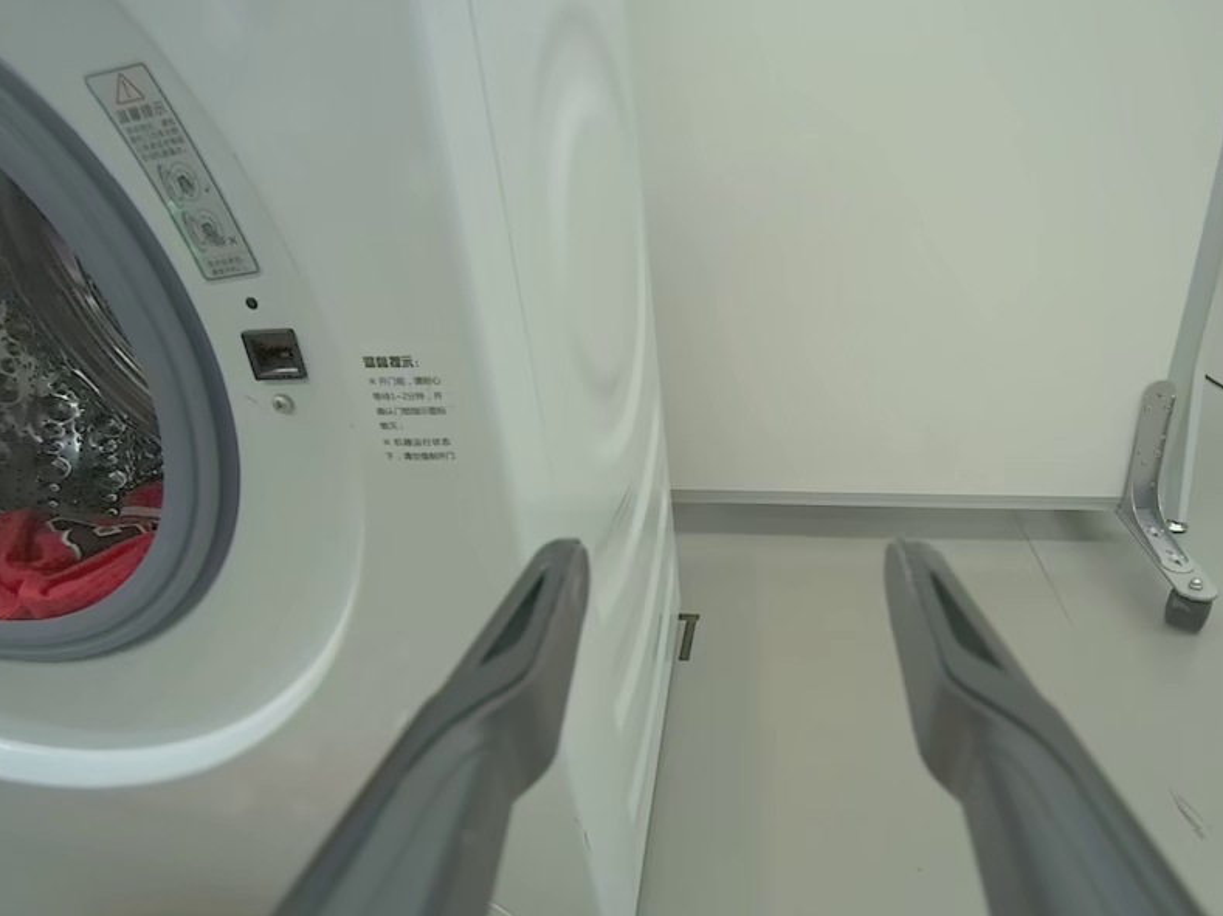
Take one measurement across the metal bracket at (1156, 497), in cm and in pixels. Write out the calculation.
Physical span ≈ 23.1 cm
Opposite edges: (1139, 412), (1177, 594)
Apparent span = √((1177 − 1139)² + (594 − 412)²) = 186 px
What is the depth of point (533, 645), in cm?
8.4
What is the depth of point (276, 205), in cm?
26.9
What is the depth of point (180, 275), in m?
0.299
